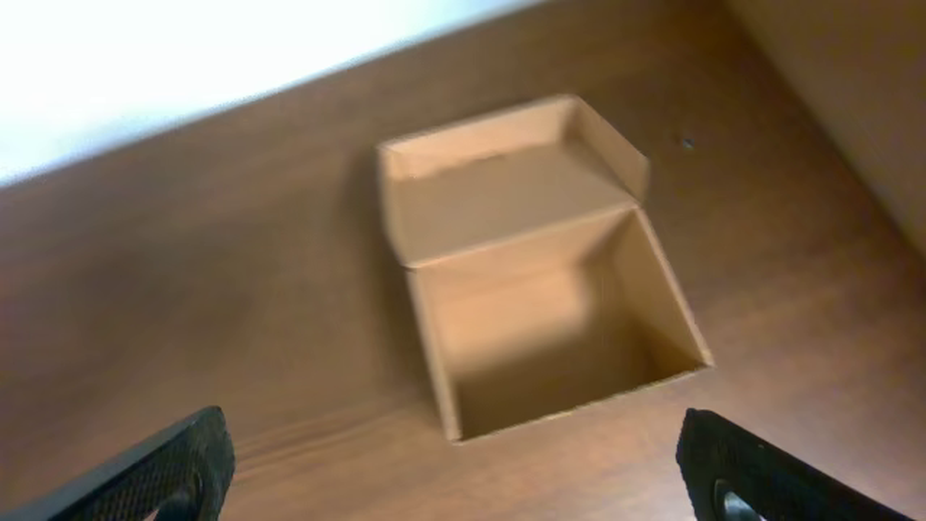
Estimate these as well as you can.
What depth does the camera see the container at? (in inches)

17.6 in

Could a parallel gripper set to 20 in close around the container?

Yes

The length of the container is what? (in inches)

11.0 in

